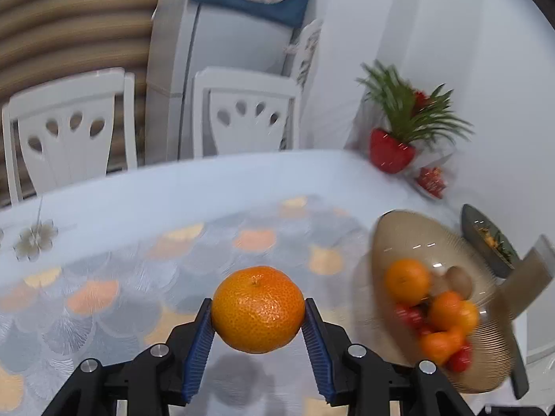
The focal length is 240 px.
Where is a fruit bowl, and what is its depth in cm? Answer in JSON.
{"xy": [403, 234], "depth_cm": 30.3}
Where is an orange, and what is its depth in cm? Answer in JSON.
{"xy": [258, 307], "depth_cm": 10.0}
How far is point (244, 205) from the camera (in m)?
0.369
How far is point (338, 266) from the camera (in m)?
0.297
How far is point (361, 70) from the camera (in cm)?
54.9
